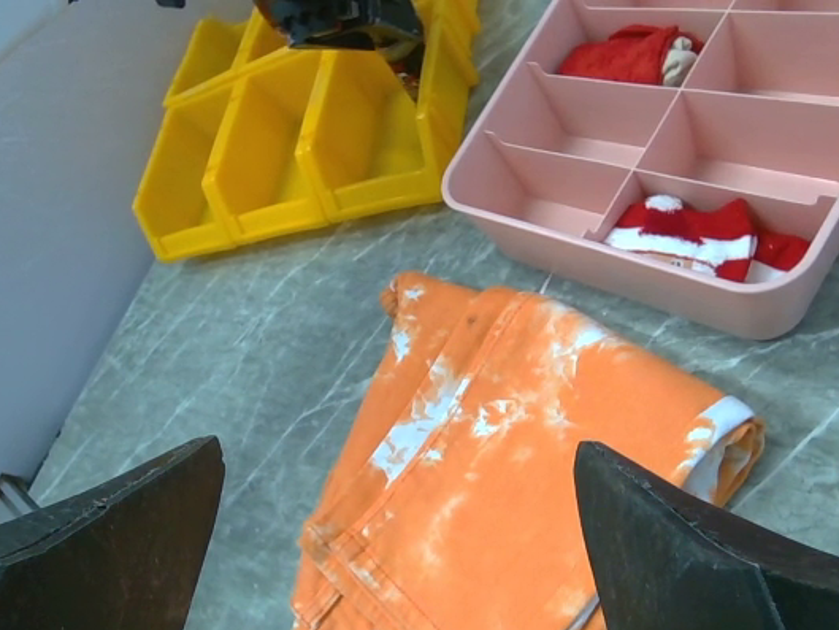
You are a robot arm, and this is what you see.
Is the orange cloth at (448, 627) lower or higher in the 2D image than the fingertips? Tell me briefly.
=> In the 2D image, the orange cloth at (448, 627) appears lower than the fingertips.
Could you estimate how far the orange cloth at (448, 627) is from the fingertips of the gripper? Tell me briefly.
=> Close to 251 mm.
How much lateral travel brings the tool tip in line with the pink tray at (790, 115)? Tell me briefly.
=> Should be 214 mm to the right.
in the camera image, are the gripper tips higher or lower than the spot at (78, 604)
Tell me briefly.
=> In the camera image, the gripper tips appear higher than the spot at (78, 604).
